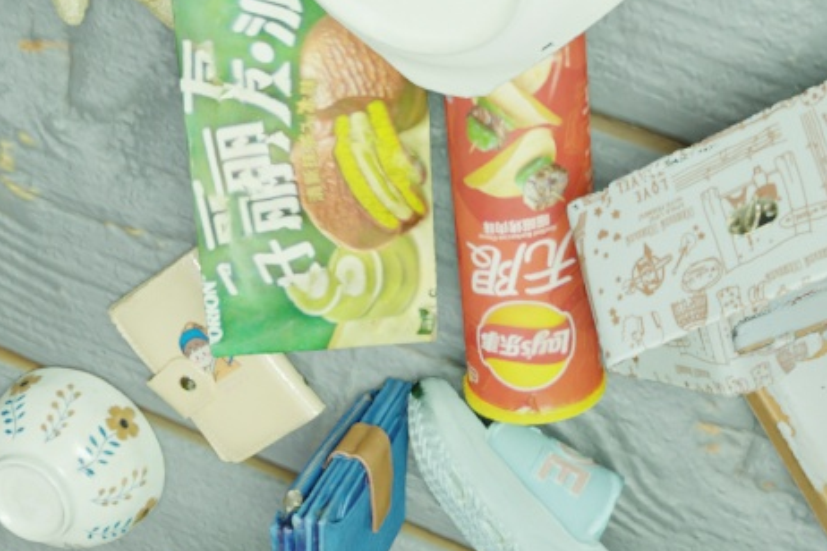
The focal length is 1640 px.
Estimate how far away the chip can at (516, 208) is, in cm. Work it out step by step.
Opposite edges: (519, 74), (541, 423)
Actual size across the line of sight ≈ 16.6 cm
Size in the image = sqrt((541 - 519)^2 + (423 - 74)^2) = 350 px
Distance from the camera = focal length * actual size / size in the image = 1640 * 16.6 / 350 = 77.8 cm
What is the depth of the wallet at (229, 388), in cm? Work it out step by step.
Opposite edges: (141, 284), (278, 441)
Actual size across the line of sight ≈ 11.6 cm
Size in the image = sqrt((278 - 141)^2 + (441 - 284)^2) = 208 px
Distance from the camera = focal length * actual size / size in the image = 1640 * 11.6 / 208 = 91.5 cm
